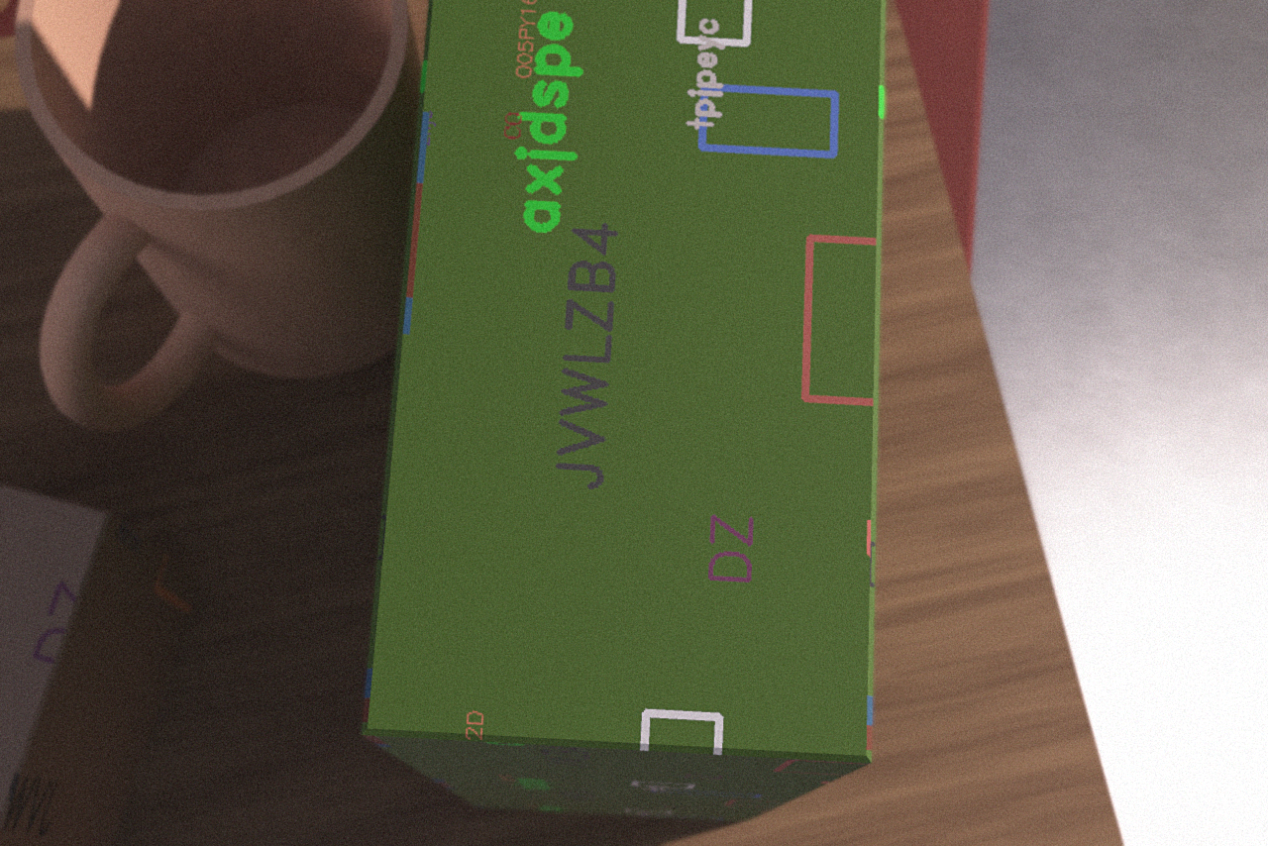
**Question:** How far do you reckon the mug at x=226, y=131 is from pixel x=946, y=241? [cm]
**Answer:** 18.7 centimetres

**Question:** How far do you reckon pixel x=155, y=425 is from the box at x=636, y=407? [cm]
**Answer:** 24.0 centimetres

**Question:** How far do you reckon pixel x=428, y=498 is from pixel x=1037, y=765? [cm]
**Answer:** 24.0 centimetres

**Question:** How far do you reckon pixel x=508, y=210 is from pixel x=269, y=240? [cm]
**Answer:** 12.7 centimetres

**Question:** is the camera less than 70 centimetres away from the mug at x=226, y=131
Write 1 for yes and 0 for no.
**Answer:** 1

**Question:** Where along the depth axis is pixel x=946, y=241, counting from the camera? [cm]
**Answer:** 45.4 centimetres

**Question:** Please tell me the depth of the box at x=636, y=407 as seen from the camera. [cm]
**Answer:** 23.0 centimetres

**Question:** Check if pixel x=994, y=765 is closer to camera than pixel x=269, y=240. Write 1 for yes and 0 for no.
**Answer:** 0

